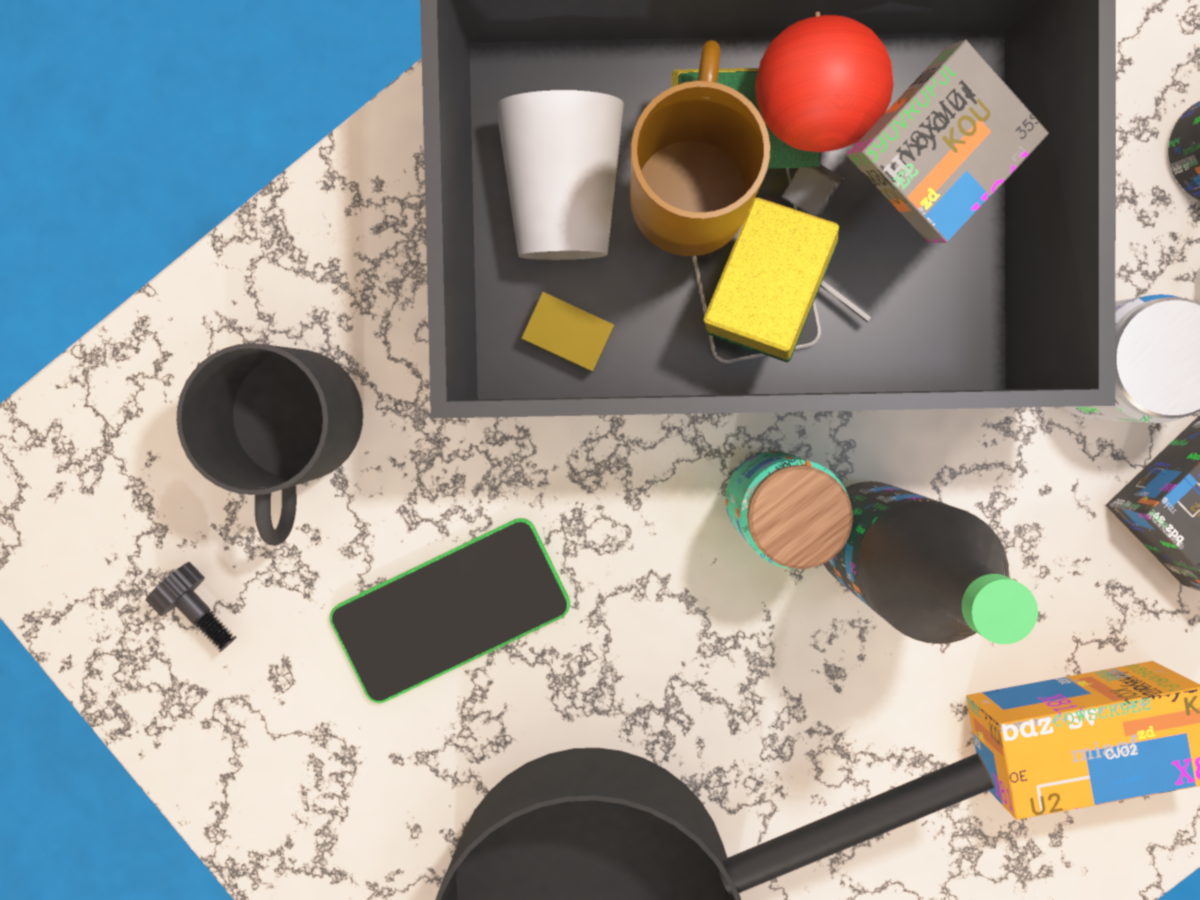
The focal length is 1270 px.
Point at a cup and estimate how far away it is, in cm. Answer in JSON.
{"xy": [561, 170], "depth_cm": 79.1}
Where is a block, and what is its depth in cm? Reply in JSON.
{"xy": [568, 331], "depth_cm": 84.8}
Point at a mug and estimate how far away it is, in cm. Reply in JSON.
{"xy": [697, 163], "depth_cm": 77.9}
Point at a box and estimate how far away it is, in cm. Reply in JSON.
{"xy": [1089, 738], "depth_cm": 80.7}
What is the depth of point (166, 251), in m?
1.562
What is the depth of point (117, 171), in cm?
155.8
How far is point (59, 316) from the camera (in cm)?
156.7
